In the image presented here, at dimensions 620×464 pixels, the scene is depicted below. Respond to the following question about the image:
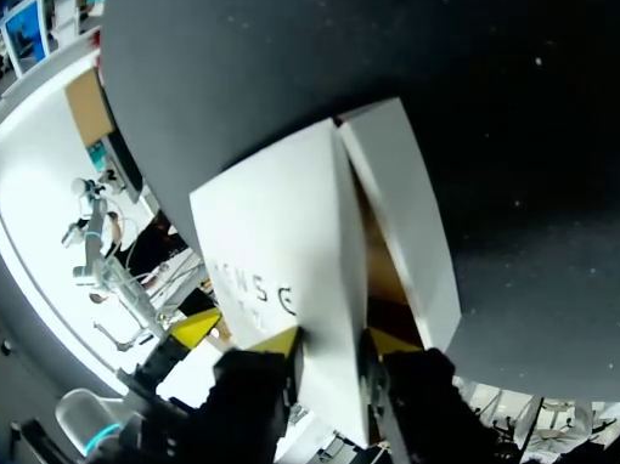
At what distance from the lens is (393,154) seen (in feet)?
0.280

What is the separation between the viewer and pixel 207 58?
0.141 m

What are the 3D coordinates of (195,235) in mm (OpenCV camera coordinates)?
(-253, 7, 520)

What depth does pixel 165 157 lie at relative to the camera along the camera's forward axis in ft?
1.111

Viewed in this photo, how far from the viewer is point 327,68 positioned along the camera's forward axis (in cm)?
9.8

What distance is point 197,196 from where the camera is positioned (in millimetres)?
206

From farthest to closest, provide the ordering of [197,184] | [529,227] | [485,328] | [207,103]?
1. [197,184]
2. [207,103]
3. [485,328]
4. [529,227]

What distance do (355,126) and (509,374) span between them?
232 millimetres

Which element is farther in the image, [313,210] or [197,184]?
[197,184]

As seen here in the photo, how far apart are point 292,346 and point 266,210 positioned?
0.060 metres

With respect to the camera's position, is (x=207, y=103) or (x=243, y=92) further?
(x=207, y=103)

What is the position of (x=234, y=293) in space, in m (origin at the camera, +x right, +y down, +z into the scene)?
(-0.057, 0.045, 0.179)

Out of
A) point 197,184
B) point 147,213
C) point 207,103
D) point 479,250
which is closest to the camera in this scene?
point 479,250

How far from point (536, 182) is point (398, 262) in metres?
0.066

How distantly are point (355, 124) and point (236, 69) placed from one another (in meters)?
0.109

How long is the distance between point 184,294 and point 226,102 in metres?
1.834

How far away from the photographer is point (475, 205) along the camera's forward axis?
0.306ft

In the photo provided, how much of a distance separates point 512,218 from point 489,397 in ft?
8.172

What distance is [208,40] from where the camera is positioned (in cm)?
12.8

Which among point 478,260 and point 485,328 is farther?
point 485,328

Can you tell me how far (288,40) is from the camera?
0.098 meters

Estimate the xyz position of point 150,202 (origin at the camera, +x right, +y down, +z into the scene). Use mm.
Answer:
(-1723, -311, 2333)

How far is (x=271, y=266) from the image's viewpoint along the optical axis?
122 mm
